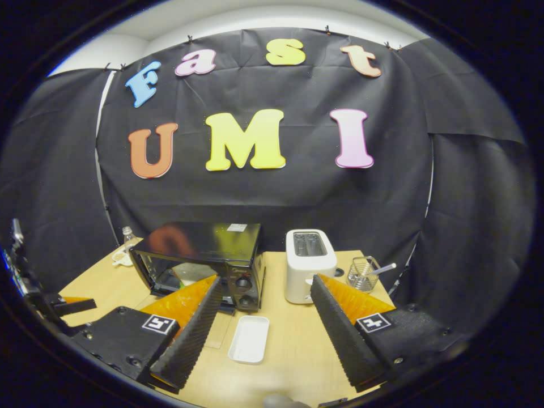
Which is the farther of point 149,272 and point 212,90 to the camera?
point 212,90

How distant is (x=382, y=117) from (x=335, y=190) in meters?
0.458

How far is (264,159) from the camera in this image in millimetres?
734

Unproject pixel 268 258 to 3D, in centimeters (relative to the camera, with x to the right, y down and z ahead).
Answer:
(-1.2, 24.1, 68.4)

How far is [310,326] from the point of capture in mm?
344

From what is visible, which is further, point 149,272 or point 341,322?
point 149,272

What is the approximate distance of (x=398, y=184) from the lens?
675 mm

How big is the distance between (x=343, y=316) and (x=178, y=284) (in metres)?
0.516

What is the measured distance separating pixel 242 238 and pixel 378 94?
90.2 cm

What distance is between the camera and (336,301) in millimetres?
94

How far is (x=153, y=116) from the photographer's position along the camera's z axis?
690 mm

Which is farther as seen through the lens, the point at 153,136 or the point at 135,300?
the point at 153,136

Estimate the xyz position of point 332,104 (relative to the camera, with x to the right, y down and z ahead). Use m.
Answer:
(0.267, -0.485, 0.639)

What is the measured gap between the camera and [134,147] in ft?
2.399

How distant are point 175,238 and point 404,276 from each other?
3.759ft

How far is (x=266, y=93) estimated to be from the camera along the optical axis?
0.656 metres

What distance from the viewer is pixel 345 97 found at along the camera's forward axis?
0.618 m

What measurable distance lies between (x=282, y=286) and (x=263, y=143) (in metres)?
0.617

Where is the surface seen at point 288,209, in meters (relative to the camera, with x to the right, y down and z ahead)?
(0.069, 0.028, 0.765)

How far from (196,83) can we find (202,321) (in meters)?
1.008

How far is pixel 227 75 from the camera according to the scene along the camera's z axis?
635 mm

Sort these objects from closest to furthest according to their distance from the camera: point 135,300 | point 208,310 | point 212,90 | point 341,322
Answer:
point 341,322 → point 208,310 → point 135,300 → point 212,90

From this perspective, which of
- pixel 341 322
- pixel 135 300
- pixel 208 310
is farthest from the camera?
pixel 135 300
